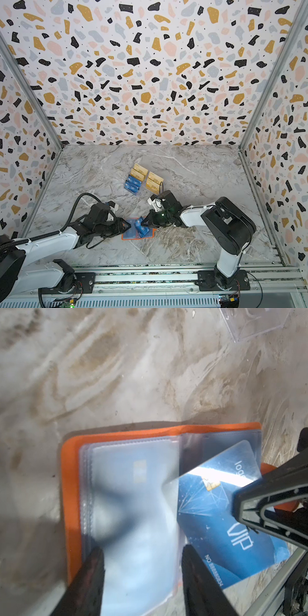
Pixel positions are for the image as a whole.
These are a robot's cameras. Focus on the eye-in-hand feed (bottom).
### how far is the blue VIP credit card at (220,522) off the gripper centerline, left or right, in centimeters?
That's 5 cm to the right.

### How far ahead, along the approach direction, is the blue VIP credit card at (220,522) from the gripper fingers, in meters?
Approx. 0.03 m.

